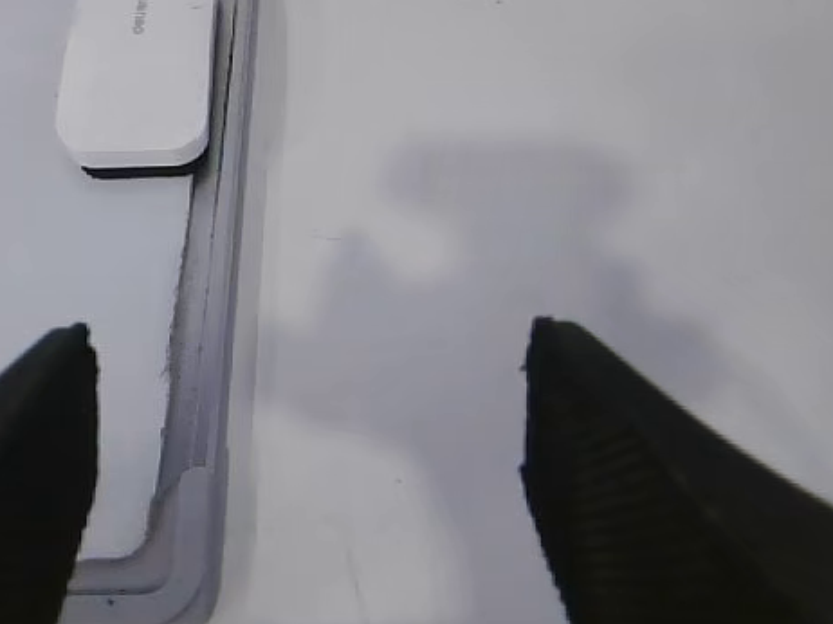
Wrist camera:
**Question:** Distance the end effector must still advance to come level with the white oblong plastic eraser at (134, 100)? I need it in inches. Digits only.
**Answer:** 9.6

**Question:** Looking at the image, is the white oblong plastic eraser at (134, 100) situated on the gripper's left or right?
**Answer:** left

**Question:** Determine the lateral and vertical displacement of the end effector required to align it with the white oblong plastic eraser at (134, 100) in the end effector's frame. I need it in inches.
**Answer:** 2.6 left; 1.6 down

